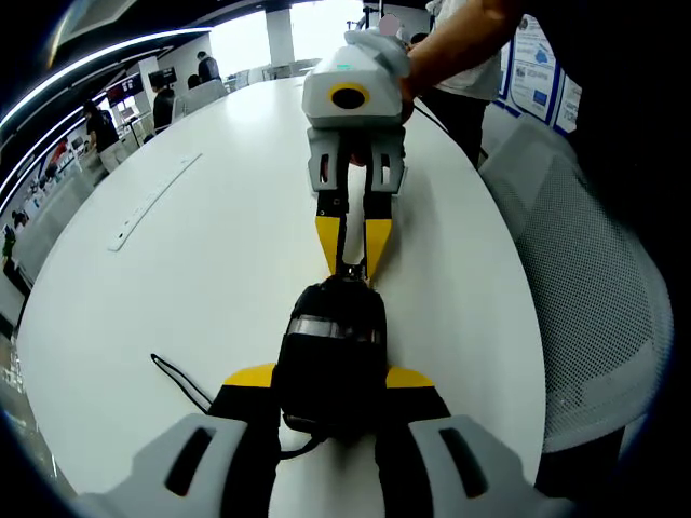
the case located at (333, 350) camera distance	3.2 inches
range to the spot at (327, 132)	6.9 inches
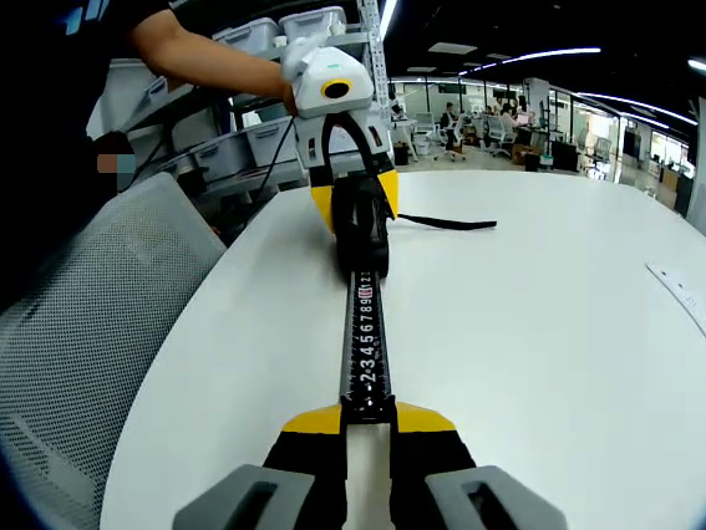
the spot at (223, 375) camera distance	6.6 inches
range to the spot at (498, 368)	5.5 inches
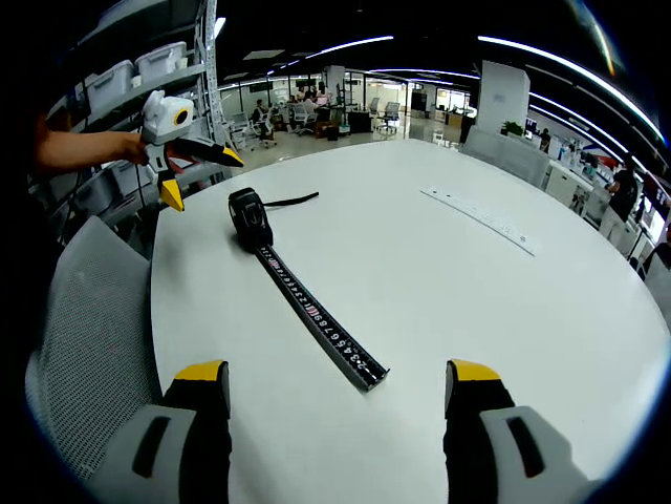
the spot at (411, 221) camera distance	14.9 inches
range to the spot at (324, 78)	187.2 inches
